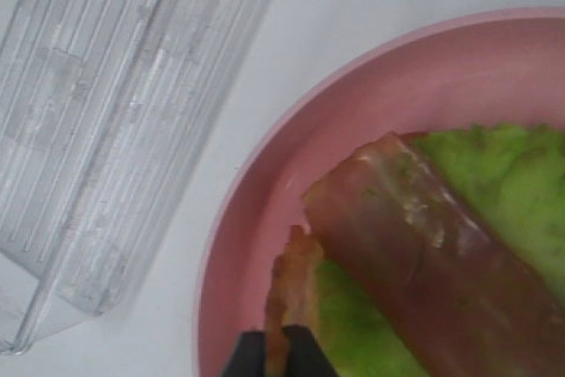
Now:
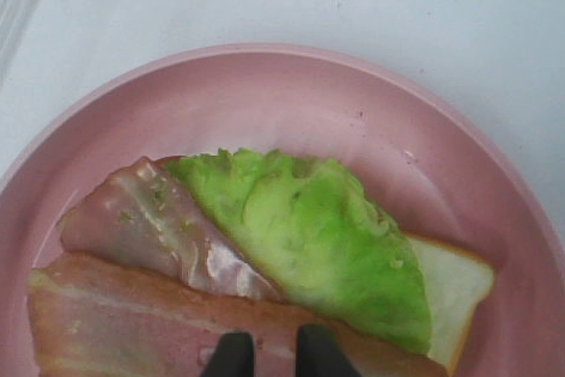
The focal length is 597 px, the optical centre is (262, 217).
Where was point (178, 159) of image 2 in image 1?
[427, 134]
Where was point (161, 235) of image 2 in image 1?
[406, 212]
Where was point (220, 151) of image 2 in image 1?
[475, 126]
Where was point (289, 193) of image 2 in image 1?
[557, 173]
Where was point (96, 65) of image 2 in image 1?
[335, 41]
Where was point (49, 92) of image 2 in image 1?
[287, 70]
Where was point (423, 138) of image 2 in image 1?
out of view
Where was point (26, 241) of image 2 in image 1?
[265, 212]
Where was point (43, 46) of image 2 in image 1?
[284, 24]
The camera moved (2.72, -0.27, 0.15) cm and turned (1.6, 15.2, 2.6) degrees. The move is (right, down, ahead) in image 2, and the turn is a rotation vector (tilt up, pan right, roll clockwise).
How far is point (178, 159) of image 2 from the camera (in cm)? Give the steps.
In image 1: (427, 134)
Lens distortion: small
Without the rotation = (427, 134) rotated by (-1.6, -15.2, -2.6) degrees = (261, 150)
Parallax in x = 261 - 178 = 83 px
Pixels from centre = 261 - 262 = -1 px
Depth = (focal length · move right - pixels from centre · move ahead) / parallax = (597 · 2.72 - (-1) · 0.15) / 83 = (1623.84 - (-0.15)) / 83 = 1623.99 / 83 = 19.6 cm
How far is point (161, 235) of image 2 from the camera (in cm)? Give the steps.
In image 1: (406, 212)
Lens distortion: small
Without the rotation = (406, 212) rotated by (-1.6, -15.2, -2.6) degrees = (245, 226)
Parallax in x = 245 - 161 = 84 px
Pixels from centre = 245 - 262 = -17 px
Depth = (focal length · move right - pixels from centre · move ahead) / parallax = (597 · 2.72 - (-17) · 0.15) / 84 = (1623.84 - (-2.55)) / 84 = 1626.39 / 84 = 19.4 cm
